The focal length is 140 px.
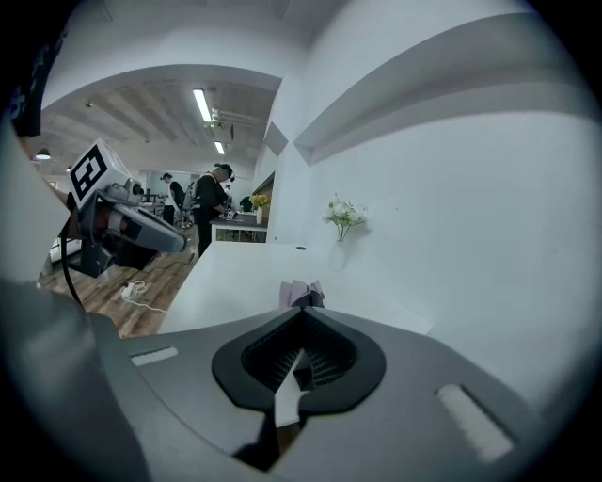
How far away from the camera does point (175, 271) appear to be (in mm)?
1530

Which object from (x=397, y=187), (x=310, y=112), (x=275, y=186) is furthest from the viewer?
(x=275, y=186)

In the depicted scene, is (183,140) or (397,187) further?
(183,140)

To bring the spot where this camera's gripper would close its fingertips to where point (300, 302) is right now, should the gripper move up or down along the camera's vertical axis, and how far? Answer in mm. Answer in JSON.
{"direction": "down", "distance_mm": 58}

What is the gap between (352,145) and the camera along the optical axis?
1.929ft

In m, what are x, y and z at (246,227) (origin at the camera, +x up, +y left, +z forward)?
(0.111, 0.598, 1.483)

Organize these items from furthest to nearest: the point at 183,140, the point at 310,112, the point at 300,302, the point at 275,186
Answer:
the point at 183,140 > the point at 275,186 > the point at 310,112 > the point at 300,302

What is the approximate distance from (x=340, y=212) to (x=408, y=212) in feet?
0.682

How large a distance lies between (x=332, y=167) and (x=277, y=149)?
27.28 inches

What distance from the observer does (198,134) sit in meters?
3.381

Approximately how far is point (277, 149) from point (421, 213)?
1243 mm

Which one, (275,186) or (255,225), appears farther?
(255,225)

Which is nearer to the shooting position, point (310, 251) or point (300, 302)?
point (300, 302)

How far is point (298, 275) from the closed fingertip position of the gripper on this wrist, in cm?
40.4

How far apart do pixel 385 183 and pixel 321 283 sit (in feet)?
1.356

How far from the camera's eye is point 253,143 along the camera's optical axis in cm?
399.9

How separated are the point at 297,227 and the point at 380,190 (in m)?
0.697

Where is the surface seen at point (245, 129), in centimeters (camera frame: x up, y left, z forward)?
(295.1, 152.6, 318.3)

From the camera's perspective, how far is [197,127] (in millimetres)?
3063

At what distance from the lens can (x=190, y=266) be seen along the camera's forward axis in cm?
175.8

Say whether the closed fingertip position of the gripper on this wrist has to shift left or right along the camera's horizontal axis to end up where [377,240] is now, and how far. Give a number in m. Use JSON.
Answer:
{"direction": "right", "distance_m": 0.276}

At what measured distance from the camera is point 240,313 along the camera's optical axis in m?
0.273

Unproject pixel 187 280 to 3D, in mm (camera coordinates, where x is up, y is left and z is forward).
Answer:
(-121, 325, 331)

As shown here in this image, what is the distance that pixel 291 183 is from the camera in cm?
100.6

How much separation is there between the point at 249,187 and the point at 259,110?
2.685 metres

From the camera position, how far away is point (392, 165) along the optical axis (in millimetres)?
404

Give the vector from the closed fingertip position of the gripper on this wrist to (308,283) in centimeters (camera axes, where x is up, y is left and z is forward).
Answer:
(-9.8, -3.0, 34.5)
